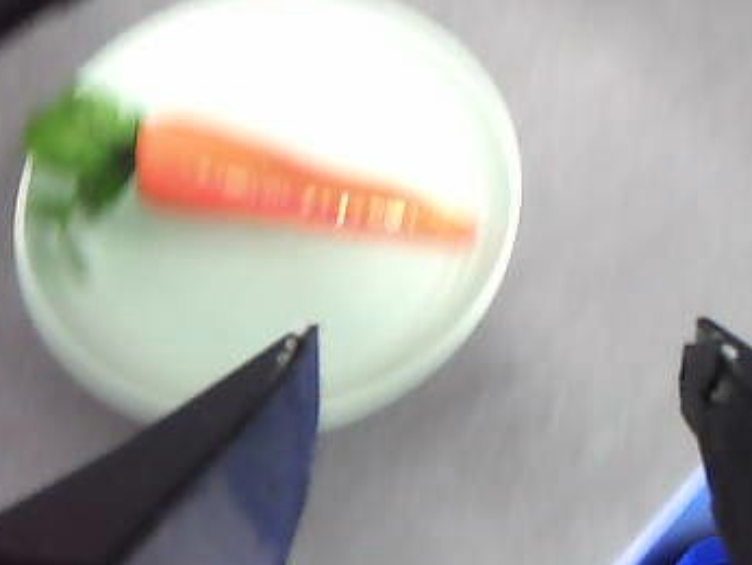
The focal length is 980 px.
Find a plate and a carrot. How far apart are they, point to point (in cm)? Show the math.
Plate: at (153, 305), depth ≈ 39.9 cm
Carrot: at (192, 166), depth ≈ 39.3 cm
Offset across the image ≈ 5.9 cm
Depth offset = 39.9 - 39.3 = 0.6 cm
Distance = sqrt(offset across the image^2 + depth offset^2) = sqrt(5.9^2 + 0.6^2) = 5.9 cm
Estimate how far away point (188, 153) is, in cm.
39.4
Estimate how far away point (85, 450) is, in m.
0.37
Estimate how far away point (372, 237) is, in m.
0.42
